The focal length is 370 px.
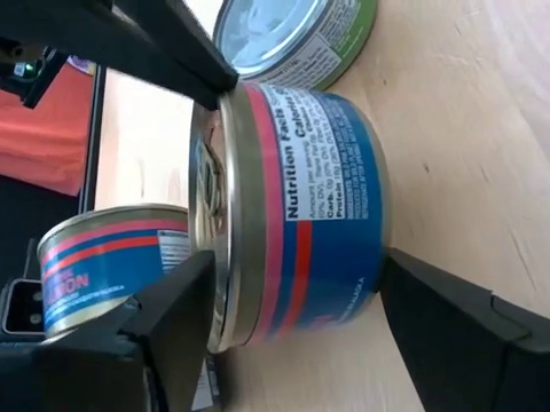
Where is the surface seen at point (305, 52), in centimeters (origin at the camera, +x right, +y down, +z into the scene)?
(1.3, -6.8, 16.6)

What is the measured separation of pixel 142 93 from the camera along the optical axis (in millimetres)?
351

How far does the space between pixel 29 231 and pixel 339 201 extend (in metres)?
2.288

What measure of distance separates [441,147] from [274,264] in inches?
3.65

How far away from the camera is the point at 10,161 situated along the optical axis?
2005mm

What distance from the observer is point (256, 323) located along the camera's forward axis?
9.7cm

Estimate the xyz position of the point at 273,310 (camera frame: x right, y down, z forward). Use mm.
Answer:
(-1, 27, 96)

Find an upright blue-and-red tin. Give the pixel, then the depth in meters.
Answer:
(303, 212), 0.090 meters

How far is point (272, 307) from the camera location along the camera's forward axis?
0.095m

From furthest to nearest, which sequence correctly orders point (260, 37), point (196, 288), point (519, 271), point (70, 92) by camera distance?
point (70, 92) > point (260, 37) > point (519, 271) > point (196, 288)

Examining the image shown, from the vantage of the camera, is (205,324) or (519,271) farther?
(519,271)

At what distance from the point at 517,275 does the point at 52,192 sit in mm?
2490

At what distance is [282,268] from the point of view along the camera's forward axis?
0.091 m

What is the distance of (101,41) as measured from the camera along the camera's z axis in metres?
0.091

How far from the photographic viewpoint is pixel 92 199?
36.9 cm

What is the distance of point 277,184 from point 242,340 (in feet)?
0.148

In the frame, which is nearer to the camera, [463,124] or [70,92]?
[463,124]

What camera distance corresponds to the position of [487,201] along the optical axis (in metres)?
0.131
